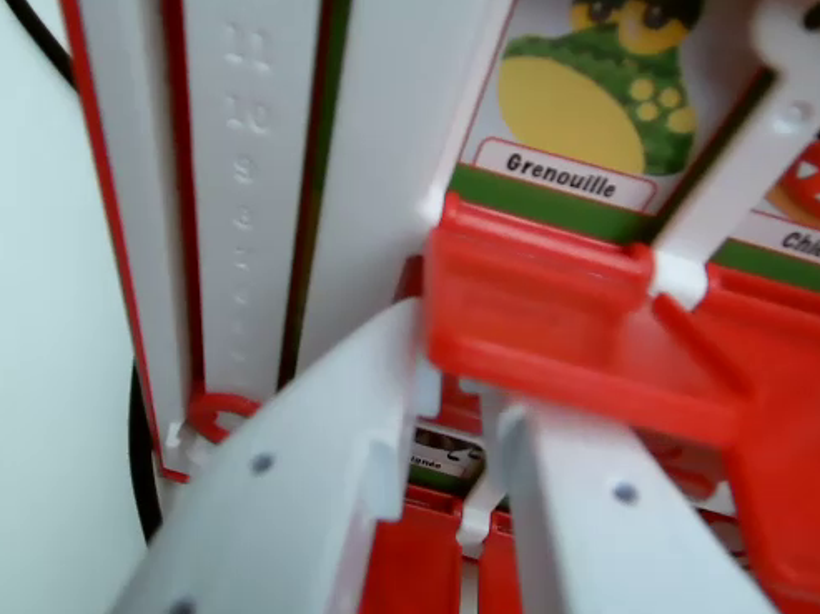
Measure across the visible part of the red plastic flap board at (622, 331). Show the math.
True size ≈ 3.1 cm
Edges: (424, 276), (733, 362)
Size in the image = √((733 − 424)² + (362 − 276)²) = 321 px
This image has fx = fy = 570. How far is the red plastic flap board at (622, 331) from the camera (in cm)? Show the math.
Depth = focal length × true size ÷ size in the image = 570 × 3.1 ÷ 321 = 5.5 cm
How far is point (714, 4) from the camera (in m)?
0.05
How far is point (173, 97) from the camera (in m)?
0.07
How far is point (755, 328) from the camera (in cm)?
6.6
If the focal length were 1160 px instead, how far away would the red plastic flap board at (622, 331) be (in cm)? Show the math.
Depth = focal length × true size ÷ size in the image = 1160 × 3.1 ÷ 321 = 11.2 cm
